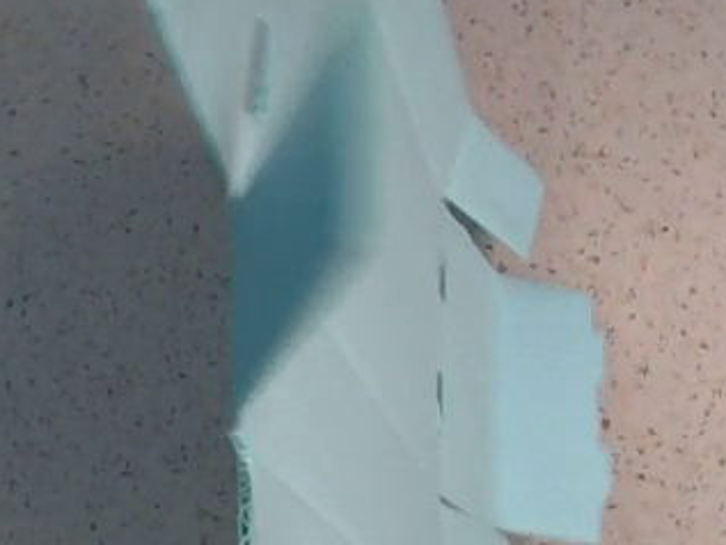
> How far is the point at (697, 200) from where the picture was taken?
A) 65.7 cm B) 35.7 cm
B) 35.7 cm
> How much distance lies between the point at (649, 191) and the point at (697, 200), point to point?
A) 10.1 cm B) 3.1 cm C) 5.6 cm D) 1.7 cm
D) 1.7 cm
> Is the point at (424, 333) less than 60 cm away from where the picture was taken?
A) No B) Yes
B) Yes
